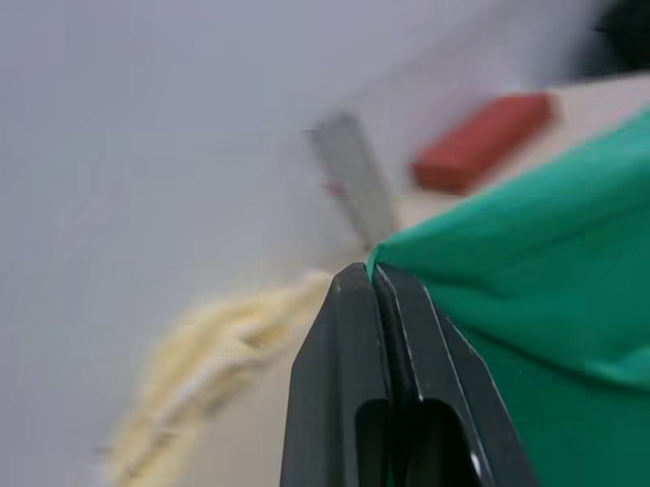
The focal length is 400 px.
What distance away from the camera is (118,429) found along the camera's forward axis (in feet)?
1.427

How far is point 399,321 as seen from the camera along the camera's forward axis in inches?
2.70

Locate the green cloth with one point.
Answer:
[527, 295]

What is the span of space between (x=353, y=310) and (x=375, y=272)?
1.9 cm

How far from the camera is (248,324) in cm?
51.1

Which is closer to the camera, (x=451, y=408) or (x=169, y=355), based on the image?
(x=451, y=408)

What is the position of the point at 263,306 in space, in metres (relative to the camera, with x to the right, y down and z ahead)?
(-0.080, 0.085, 0.529)

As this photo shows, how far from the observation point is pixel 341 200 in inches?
21.60

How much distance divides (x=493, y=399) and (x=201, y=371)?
45.6 cm

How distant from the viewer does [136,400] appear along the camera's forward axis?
1.485ft

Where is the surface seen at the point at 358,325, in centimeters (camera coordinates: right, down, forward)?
(0.6, 1.4, 6.8)

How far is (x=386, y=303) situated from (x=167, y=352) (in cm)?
47.1

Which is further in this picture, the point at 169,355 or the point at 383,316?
the point at 169,355

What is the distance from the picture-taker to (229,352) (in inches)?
19.55

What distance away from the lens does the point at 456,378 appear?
0.061 m

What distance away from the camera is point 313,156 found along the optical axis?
1.724 feet
